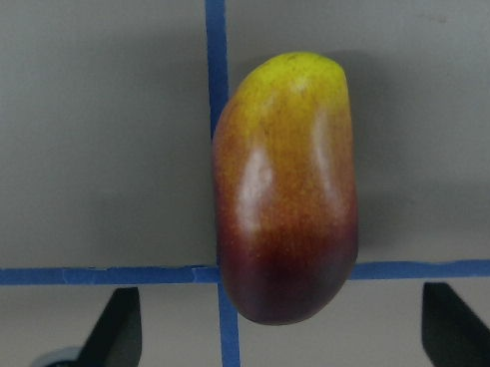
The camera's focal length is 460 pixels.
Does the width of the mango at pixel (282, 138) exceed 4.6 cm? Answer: yes
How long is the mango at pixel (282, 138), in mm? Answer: 112 mm
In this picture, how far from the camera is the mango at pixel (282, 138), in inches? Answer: 7.1 in
